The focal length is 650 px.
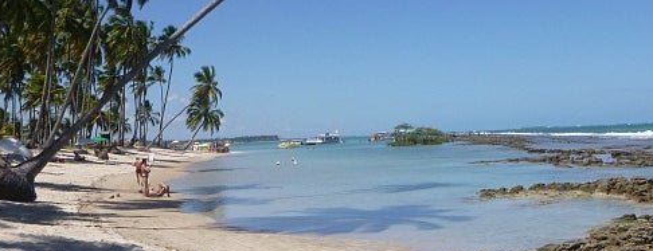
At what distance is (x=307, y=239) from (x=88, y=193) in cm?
1177

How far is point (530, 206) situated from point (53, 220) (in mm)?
13639

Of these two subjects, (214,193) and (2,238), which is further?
(214,193)

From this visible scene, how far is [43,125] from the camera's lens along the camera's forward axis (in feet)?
188

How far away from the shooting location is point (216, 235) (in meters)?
15.2

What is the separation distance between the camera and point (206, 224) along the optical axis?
1726cm

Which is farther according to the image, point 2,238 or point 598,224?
point 598,224

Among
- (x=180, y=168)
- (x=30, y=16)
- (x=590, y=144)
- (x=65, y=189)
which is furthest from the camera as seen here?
(x=590, y=144)

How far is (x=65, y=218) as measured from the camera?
613 inches

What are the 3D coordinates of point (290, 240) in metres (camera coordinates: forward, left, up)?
(14.77, 0.81, -2.63)

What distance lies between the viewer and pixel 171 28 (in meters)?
74.0

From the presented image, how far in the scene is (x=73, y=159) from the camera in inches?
1702

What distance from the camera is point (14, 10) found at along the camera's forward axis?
2790 cm

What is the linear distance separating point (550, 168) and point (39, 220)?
31.7m

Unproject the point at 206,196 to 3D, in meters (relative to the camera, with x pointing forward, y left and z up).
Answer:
(26.24, 4.83, -2.87)

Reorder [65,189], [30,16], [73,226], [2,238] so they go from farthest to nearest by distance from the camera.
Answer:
[30,16] → [65,189] → [73,226] → [2,238]

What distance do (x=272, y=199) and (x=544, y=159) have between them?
28986mm

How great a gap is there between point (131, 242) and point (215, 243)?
1960 mm

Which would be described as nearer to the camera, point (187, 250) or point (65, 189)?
point (187, 250)

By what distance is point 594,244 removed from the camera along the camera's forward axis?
12.1 m

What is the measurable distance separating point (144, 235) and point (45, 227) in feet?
6.44

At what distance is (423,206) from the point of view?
69.9 ft

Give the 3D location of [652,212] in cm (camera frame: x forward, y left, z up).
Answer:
(1763, -900, -241)
